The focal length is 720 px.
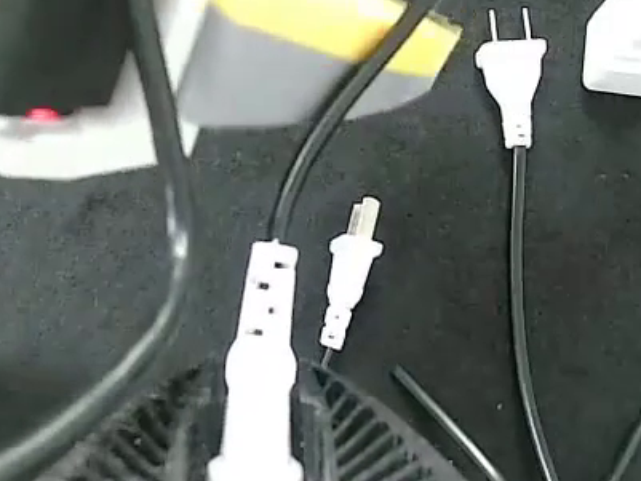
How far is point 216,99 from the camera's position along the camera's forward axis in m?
0.121

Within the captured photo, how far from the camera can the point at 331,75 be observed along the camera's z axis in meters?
0.125

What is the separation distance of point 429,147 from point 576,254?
6.6cm

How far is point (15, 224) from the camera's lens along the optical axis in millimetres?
266

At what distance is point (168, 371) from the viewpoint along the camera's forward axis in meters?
0.256

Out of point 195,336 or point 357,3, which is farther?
point 195,336

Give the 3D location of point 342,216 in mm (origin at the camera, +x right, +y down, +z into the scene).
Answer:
(8, -9, 269)

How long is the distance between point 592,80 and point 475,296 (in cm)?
9.1

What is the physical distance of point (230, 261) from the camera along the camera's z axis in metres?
0.265

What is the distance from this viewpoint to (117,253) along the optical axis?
0.868 feet

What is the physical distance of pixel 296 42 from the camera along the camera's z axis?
11.8cm

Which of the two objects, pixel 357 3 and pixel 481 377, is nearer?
pixel 357 3

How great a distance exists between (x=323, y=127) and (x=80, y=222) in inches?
6.44

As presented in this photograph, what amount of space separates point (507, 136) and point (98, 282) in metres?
0.159

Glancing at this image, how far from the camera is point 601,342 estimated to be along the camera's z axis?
0.856 feet

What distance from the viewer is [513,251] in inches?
10.45

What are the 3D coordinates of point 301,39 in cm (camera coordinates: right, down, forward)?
(-0.3, -3.2, 11.8)

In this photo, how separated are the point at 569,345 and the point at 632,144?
0.079 metres

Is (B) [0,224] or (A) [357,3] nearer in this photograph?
(A) [357,3]

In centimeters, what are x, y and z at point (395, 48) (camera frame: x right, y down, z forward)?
(1.2, -3.2, 12.4)

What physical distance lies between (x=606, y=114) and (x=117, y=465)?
239mm
